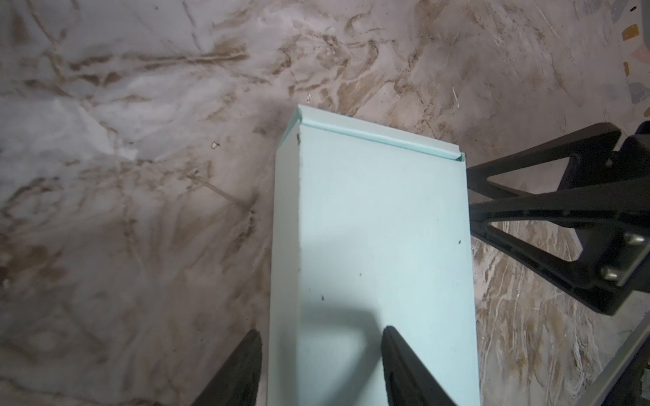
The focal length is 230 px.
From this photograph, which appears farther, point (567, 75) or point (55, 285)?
point (567, 75)

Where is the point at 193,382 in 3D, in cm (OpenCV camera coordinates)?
(-5.9, 7.4, 10.6)

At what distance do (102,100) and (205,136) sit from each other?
0.140 feet

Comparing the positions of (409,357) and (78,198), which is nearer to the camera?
(409,357)

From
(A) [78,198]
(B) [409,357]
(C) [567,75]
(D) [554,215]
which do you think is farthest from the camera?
(C) [567,75]

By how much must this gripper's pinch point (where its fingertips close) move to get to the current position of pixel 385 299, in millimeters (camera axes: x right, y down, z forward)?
(29, -15, 6)

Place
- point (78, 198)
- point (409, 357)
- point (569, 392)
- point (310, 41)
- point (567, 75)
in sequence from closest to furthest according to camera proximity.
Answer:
point (409, 357) < point (78, 198) < point (310, 41) < point (569, 392) < point (567, 75)

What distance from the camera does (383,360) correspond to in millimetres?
90

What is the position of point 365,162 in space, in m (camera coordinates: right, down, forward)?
(0.020, -0.022, 0.105)

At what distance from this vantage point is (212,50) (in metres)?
0.124

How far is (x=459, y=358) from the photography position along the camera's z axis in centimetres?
11.4

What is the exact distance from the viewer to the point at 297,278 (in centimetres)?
8.7

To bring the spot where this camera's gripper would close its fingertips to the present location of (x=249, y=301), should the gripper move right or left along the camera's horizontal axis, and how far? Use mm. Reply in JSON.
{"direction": "left", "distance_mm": 37}

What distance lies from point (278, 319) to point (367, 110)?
0.138 m

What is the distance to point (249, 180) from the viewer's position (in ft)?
0.411

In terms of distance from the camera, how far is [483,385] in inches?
7.25

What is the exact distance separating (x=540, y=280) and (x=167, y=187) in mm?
330

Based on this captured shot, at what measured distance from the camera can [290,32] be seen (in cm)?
14.4

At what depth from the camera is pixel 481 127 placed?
217mm

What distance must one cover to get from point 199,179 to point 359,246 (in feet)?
0.278

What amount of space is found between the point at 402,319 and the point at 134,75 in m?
0.164

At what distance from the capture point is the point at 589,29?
35.3cm

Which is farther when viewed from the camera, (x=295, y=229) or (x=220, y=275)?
(x=220, y=275)

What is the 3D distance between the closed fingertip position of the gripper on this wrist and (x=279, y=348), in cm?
2.0

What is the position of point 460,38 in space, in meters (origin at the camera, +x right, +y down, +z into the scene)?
(0.132, -0.155, 0.217)

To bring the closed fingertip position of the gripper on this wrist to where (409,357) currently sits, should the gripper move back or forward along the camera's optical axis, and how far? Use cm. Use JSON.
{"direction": "back", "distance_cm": 1.9}

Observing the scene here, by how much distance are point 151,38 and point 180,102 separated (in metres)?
0.032
